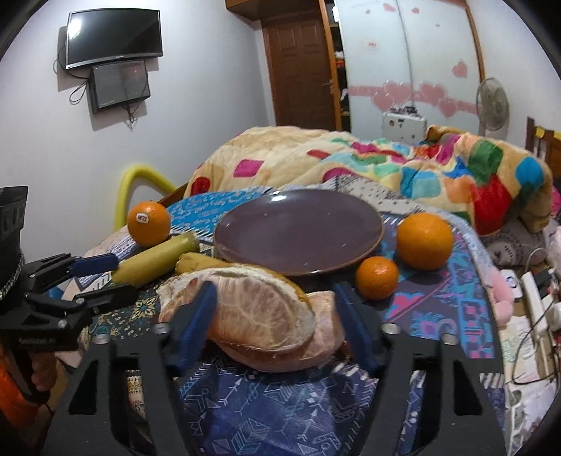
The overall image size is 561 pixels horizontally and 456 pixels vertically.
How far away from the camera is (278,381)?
11.2cm

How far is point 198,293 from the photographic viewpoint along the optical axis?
102mm

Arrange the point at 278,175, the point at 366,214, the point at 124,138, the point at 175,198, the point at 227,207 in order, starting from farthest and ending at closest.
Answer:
the point at 124,138, the point at 175,198, the point at 278,175, the point at 227,207, the point at 366,214

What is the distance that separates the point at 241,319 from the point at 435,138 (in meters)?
1.150

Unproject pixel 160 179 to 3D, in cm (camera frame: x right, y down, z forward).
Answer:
(-75.4, -35.1, 127.4)

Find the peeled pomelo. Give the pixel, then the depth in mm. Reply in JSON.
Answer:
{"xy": [259, 326], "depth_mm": 108}

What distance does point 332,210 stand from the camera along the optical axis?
0.916 feet

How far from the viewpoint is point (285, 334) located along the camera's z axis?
0.103 meters

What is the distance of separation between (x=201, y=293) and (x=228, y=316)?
0.024 m

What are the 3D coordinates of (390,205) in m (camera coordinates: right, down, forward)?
(0.163, -0.038, 0.274)

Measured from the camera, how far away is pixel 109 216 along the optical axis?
3.253ft

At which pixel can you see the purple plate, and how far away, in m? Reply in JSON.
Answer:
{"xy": [298, 231], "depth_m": 0.253}

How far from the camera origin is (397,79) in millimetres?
1324

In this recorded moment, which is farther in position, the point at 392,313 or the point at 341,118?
the point at 341,118

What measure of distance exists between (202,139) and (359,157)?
141.8 cm

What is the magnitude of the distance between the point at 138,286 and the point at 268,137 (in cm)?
73.9

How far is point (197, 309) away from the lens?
8.7cm

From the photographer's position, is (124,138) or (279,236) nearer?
(279,236)

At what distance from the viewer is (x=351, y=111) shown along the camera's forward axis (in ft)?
5.575
